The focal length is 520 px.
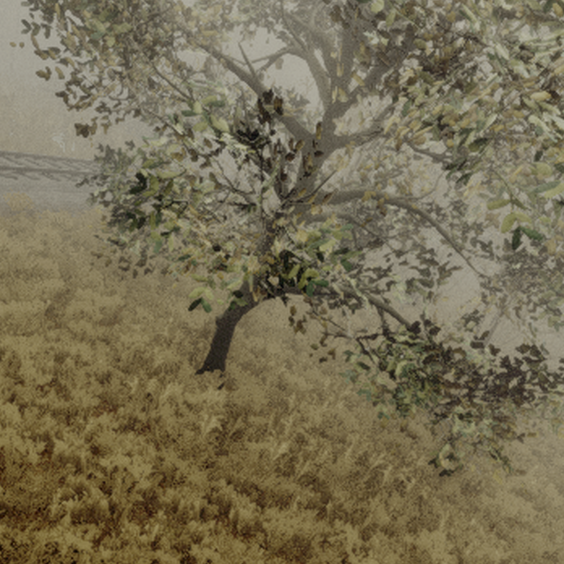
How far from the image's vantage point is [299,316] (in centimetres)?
1387

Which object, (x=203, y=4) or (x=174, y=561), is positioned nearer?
(x=174, y=561)

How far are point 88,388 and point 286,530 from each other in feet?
11.1

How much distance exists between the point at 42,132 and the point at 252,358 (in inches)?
748

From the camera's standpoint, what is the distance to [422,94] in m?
4.53

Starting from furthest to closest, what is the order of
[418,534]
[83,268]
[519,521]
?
[83,268] > [519,521] > [418,534]

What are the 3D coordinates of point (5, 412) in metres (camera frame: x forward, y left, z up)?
(5.50, 3.18, -1.49)

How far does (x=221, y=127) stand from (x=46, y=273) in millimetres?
6721

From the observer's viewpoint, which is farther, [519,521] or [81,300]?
[81,300]

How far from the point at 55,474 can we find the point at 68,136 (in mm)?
24692

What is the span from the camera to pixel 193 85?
15.4 ft

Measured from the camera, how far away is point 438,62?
4297 millimetres

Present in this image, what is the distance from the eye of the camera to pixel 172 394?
733 centimetres

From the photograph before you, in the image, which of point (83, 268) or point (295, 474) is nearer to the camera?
point (295, 474)

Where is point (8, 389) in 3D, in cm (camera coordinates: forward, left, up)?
(637, 361, -142)

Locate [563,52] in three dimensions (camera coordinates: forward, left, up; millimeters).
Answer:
(4038, -1858, 1478)

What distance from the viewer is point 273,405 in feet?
30.5

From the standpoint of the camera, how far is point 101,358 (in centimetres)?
772

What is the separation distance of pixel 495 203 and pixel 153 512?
4.67 meters

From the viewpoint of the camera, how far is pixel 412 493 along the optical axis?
7.35 m

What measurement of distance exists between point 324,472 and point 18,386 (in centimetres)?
432

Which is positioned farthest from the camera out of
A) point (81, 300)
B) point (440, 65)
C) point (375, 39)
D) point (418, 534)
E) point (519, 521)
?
point (81, 300)

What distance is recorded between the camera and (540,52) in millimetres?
4454
